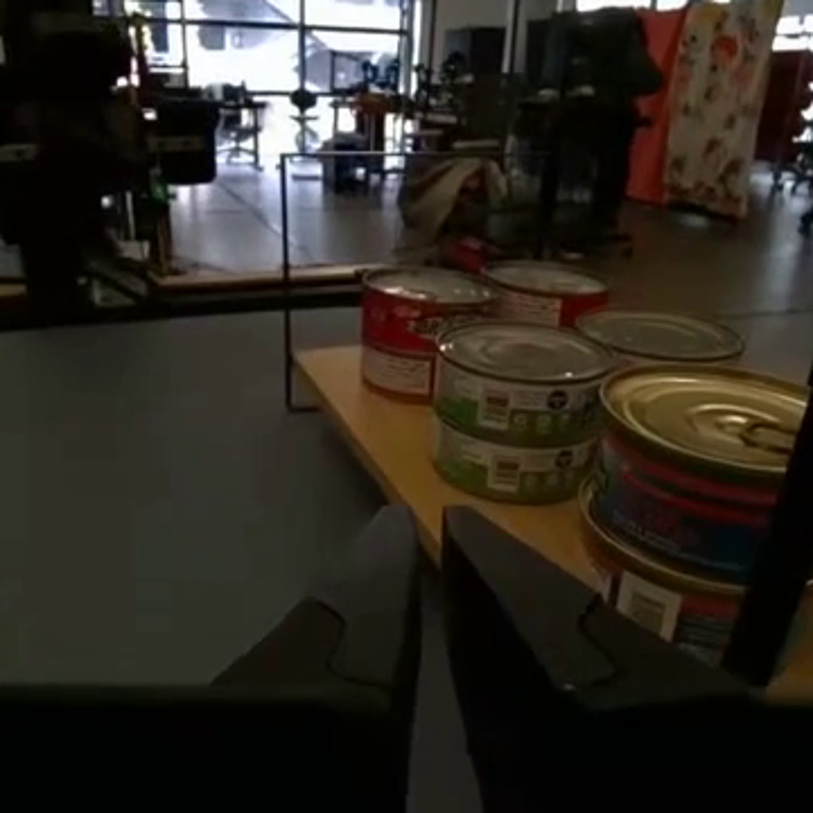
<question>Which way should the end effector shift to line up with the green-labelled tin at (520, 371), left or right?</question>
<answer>Right.</answer>
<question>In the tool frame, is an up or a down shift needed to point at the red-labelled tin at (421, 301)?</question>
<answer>Down.</answer>
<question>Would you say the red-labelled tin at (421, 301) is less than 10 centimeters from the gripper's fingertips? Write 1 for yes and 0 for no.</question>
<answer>0</answer>
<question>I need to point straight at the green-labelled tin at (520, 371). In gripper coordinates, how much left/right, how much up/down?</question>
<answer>6.2 centimeters to the right and 4.3 centimeters down.</answer>
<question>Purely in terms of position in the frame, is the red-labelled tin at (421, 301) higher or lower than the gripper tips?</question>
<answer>Higher.</answer>
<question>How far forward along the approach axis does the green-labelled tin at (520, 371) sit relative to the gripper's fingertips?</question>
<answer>~21.7 centimeters.</answer>
